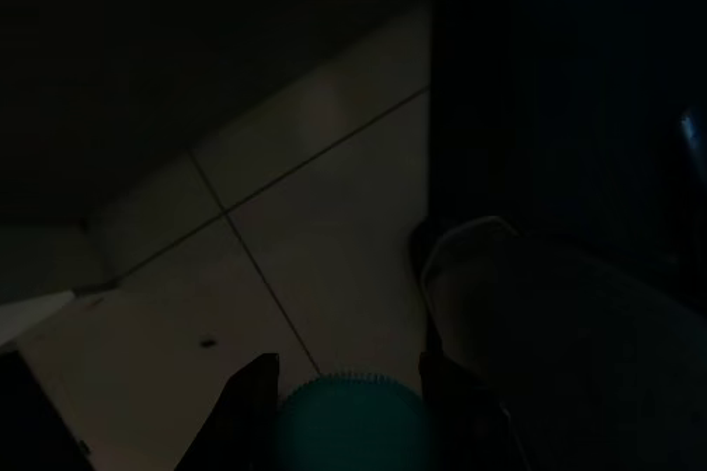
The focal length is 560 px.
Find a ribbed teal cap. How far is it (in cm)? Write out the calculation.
Location: (354, 435)
Endpoints: (275, 469), (434, 469)
Span in pixels = 434 − 275 = 159 px
Physical span ≈ 2.4 cm
Distance from the camera = focal length × physical span ÷ span in pixels = 560 × 2.4 ÷ 159 = 8.5 cm
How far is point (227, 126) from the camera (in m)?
0.59
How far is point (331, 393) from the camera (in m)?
0.09
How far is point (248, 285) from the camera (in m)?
0.62
